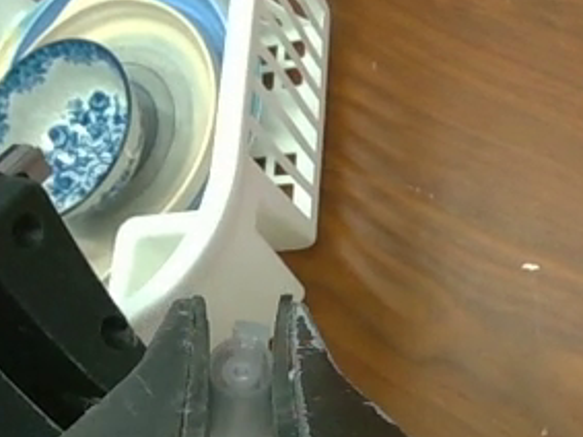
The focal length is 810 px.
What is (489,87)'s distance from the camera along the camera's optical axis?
0.498 m

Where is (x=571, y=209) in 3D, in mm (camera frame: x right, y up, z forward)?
(153, 5, 450)

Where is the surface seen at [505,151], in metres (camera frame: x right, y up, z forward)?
(0.124, 0.039, 0.479)

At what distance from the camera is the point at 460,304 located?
45.8 cm

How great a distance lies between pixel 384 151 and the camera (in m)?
0.514

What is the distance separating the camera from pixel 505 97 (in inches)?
19.33

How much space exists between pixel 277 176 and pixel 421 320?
0.452 feet

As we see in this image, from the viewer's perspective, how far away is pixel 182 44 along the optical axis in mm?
513

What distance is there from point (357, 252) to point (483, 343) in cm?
9.5

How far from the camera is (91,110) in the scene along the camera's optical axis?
20.42 inches

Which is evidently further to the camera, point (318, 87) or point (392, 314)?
point (318, 87)

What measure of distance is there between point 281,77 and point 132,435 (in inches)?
14.96

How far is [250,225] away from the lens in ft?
1.317

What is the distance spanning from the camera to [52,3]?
1.839ft

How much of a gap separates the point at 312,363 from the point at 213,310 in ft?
0.986

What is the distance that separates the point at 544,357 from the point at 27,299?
322 millimetres

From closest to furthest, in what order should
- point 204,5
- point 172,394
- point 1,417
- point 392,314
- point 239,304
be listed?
point 172,394 → point 1,417 → point 239,304 → point 392,314 → point 204,5

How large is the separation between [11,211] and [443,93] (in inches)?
15.00

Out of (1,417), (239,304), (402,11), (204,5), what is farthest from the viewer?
(402,11)

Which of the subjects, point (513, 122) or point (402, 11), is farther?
point (402, 11)

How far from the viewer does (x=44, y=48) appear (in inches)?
19.50

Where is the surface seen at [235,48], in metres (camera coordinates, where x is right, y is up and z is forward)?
(-0.026, 0.079, 0.378)

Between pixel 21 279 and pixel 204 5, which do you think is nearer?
pixel 21 279
